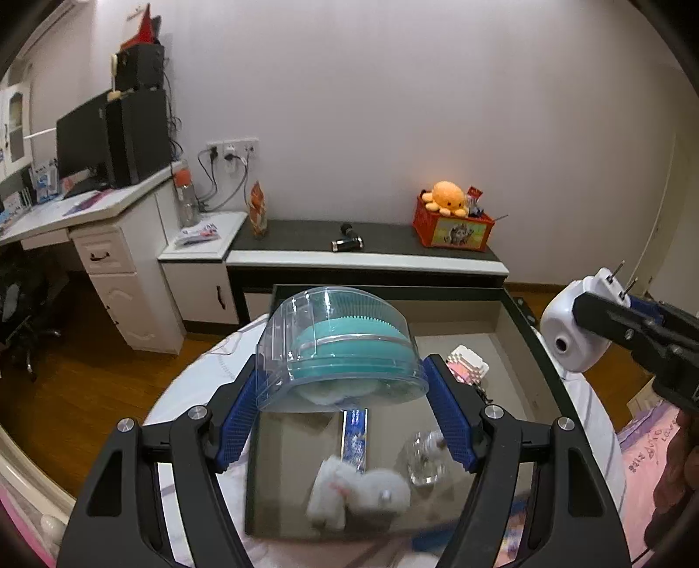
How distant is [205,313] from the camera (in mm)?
1078

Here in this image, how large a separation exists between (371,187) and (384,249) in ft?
1.054

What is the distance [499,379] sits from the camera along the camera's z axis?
0.256m

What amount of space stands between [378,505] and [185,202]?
1.236m

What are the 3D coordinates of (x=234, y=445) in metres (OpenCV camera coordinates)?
(-0.033, 0.048, 0.068)

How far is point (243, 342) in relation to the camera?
28.1 centimetres

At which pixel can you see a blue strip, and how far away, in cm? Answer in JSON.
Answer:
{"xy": [354, 433], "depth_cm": 19.3}

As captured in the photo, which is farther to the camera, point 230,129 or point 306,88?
point 230,129

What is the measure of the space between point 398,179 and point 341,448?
46.03 inches

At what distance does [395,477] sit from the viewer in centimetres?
14.4

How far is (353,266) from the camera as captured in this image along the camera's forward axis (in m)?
0.969

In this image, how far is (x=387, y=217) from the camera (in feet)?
4.122

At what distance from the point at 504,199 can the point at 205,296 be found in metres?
1.540

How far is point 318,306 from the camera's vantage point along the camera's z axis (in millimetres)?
83

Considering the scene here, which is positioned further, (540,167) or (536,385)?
(540,167)

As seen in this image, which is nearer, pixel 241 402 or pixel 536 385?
pixel 241 402

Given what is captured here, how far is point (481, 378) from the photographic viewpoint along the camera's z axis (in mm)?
235

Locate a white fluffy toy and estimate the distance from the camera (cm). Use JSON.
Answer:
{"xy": [363, 490], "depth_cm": 13.4}

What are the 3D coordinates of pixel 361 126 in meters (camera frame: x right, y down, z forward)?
(0.080, -0.680, 0.986)
